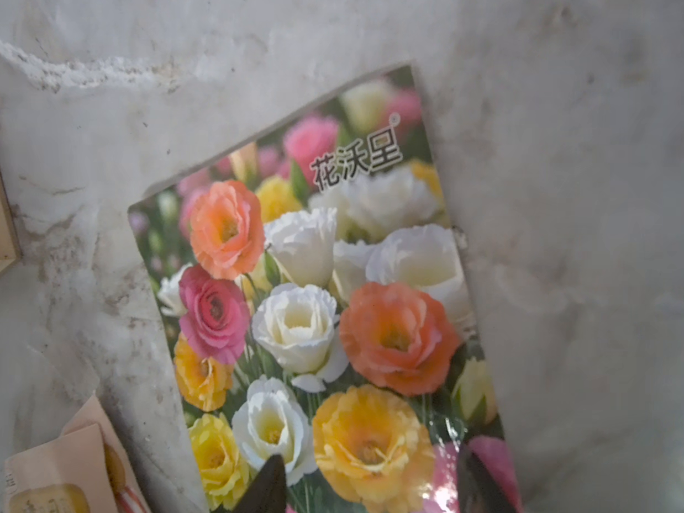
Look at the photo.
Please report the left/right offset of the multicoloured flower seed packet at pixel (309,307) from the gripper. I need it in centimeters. 2.0 cm to the left.
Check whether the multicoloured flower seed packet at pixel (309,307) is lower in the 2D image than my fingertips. No.
